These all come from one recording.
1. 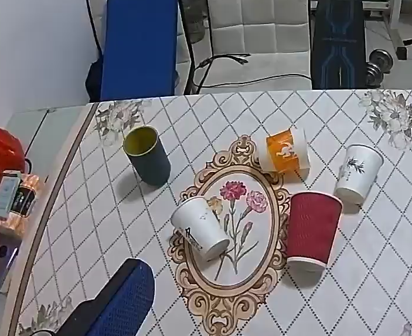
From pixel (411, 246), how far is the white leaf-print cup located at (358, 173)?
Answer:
Approximately 16.0 cm.
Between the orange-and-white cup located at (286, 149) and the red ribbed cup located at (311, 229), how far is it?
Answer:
Approximately 16.8 cm.
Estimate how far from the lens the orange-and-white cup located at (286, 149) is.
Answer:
Approximately 63.9 cm.
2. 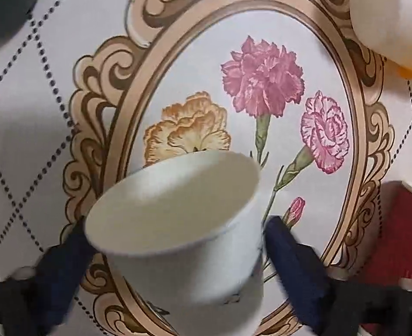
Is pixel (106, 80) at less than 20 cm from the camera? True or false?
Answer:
True.
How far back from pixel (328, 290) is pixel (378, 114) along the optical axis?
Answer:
Approximately 10.5 cm.
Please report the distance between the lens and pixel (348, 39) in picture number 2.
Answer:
Approximately 15.6 cm.
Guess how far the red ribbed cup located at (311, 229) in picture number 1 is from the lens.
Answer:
Approximately 53.2 cm.
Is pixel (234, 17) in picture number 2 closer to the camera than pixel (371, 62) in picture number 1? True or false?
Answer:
True.
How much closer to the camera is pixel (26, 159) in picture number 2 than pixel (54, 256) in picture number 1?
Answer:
55.4 cm.
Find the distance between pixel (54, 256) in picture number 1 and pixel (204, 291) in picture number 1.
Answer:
Approximately 33.5 cm.
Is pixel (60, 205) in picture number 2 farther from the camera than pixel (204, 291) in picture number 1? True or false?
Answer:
False.
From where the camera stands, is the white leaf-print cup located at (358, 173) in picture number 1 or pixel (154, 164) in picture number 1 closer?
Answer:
The white leaf-print cup located at (358, 173) in picture number 1.
